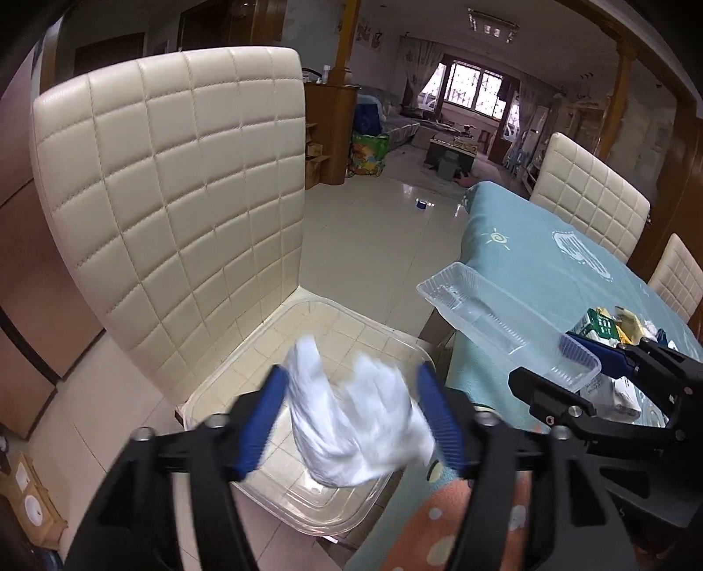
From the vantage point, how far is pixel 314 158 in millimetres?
1903

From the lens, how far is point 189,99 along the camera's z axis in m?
0.199

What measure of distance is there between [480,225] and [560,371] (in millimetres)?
264

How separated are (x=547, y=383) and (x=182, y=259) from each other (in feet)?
1.224

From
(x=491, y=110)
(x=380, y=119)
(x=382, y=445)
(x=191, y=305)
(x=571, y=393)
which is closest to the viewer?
(x=571, y=393)

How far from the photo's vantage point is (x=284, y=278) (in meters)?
0.538

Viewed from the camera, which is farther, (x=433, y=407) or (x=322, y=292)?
(x=322, y=292)

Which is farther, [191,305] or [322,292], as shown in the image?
[322,292]

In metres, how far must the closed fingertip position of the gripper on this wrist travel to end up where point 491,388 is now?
0.102

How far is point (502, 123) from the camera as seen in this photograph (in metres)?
4.037

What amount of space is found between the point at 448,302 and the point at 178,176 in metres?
0.312

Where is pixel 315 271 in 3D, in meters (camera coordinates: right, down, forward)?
(-0.183, -0.137, 1.362)

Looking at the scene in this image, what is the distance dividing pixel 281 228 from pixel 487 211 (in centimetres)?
34.7

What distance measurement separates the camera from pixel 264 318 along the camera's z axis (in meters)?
0.545

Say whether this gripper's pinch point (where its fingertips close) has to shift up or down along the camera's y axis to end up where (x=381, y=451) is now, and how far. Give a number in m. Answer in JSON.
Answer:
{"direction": "down", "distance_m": 0.051}

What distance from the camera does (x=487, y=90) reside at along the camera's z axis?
12.475 ft

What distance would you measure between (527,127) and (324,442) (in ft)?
19.989

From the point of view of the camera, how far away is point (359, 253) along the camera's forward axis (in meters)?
1.513

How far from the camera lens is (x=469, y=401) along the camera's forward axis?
0.278ft

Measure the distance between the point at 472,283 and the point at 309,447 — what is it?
0.615 ft

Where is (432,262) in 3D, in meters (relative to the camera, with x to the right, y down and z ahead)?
(0.488, -0.216, 1.573)

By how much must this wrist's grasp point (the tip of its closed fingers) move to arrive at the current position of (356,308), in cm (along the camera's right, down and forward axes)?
(2.4, 1.1, 110.0)

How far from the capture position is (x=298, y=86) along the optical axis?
0.313m

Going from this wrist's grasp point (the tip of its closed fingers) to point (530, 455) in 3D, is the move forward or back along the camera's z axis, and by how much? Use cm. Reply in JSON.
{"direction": "back", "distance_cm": 7.3}

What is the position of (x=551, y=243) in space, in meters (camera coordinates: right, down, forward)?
(0.327, -0.090, 0.346)

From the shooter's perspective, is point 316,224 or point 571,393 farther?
point 316,224

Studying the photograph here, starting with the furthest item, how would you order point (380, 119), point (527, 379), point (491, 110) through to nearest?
point (491, 110)
point (380, 119)
point (527, 379)
